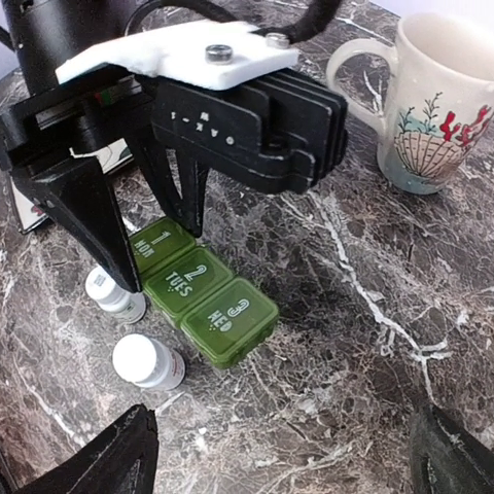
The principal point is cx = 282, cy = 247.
Could you work out the 3D offset from the gripper's fingertips to the mug? Three numbers please, in mm, along the camera axes: x right, y up, z forward.
(101, 156, 82)
Estimate the camera-relative 3D coordinates of the bottle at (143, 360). Units: mm. Axes: x right, y up, z forward.
(-79, -65, 186)
